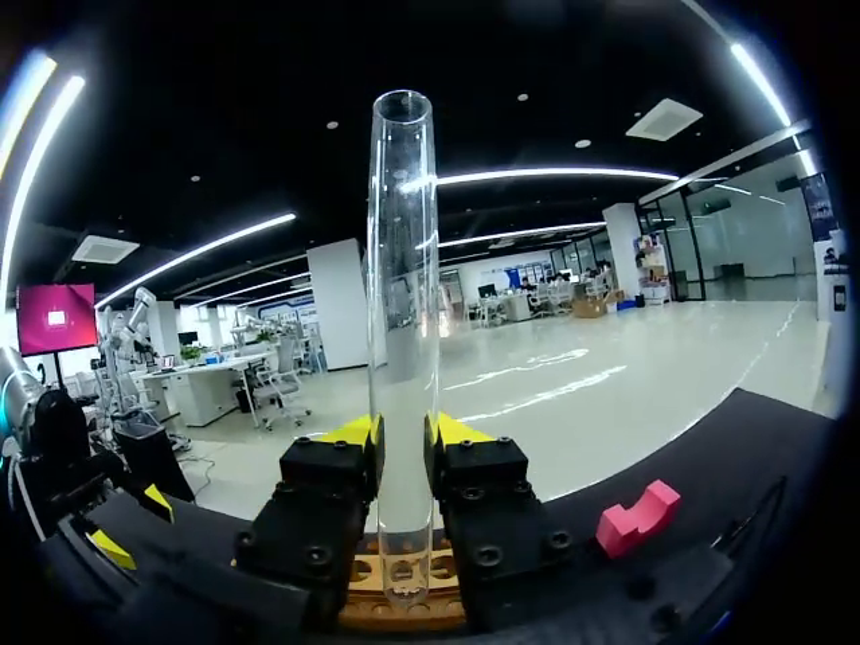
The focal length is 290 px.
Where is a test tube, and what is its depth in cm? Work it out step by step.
Pixel: (401, 202)
Edge pixels: (370, 347), (437, 347)
Size in pixels = 437 − 370 = 67 px
True size ≈ 2.1 cm
Distance = focal length × true size / size in pixels = 290 × 2.1 / 67 = 9.1 cm
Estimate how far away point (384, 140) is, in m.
0.090
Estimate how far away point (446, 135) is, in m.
2.688
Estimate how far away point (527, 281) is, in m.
5.576
